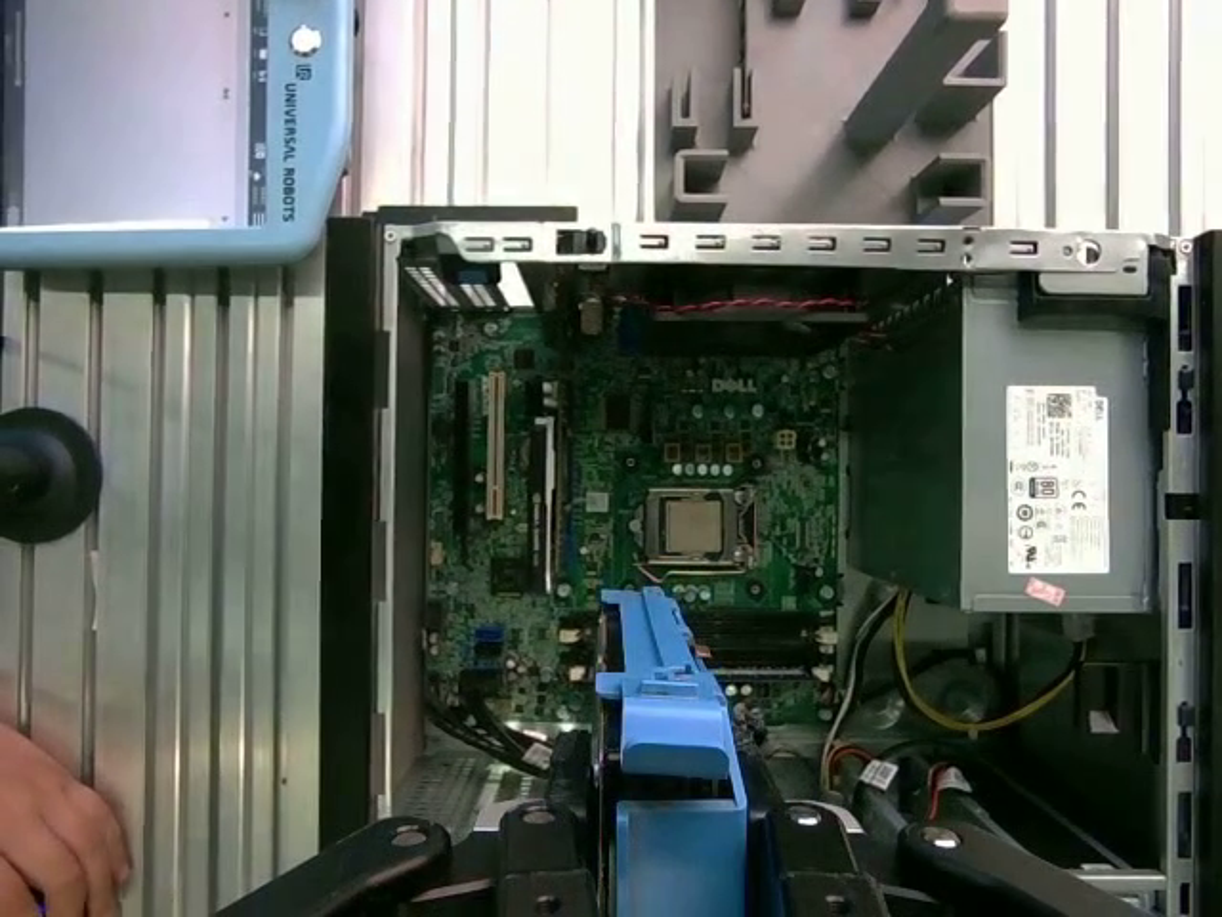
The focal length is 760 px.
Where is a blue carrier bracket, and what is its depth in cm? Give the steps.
Location: (680, 849)
Edges: (622, 758), (734, 747)
Span in pixels = √((734 − 622)² + (758 − 747)²) = 113 px
Actual span ≈ 1.9 cm
Depth = focal length × actual span ÷ span in pixels = 760 × 1.9 ÷ 113 = 12.8 cm
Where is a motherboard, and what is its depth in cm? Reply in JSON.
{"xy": [596, 463], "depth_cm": 45.0}
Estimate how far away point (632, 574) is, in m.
0.447
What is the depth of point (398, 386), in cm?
30.5
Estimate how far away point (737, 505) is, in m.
0.447
